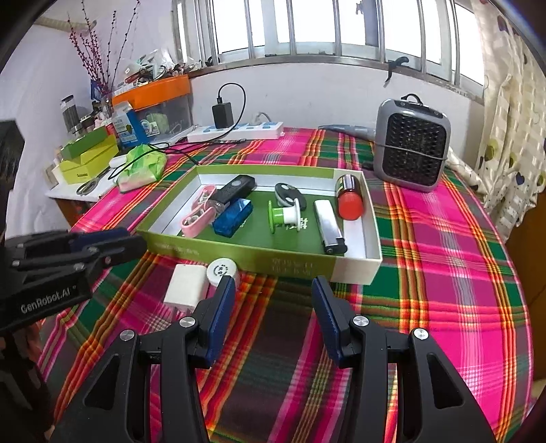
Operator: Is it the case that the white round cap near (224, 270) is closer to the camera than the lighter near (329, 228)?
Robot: yes
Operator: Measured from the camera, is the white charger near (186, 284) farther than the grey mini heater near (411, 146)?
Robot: no
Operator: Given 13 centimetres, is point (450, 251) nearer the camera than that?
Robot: no
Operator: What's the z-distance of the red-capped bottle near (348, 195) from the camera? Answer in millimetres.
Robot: 216 millimetres
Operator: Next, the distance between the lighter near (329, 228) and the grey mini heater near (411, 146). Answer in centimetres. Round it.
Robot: 18 centimetres
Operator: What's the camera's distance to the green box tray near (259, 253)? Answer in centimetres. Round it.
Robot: 17 centimetres
